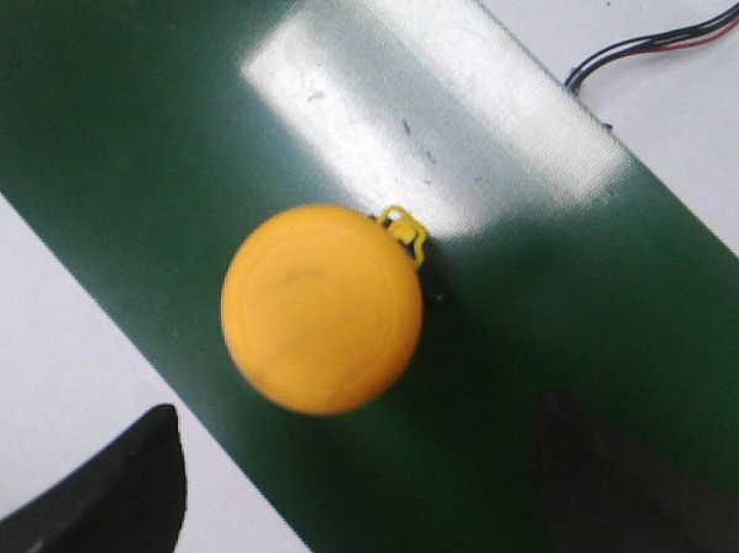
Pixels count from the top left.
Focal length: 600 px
Could you tell me the side and height adjustment to line the gripper up with the yellow button? No need to be exact. Write numbers in words. Answer: left by one centimetre, up by three centimetres
From this vantage point, how far off is the yellow button? No need to be exact. Write numbers in words. Answer: eleven centimetres
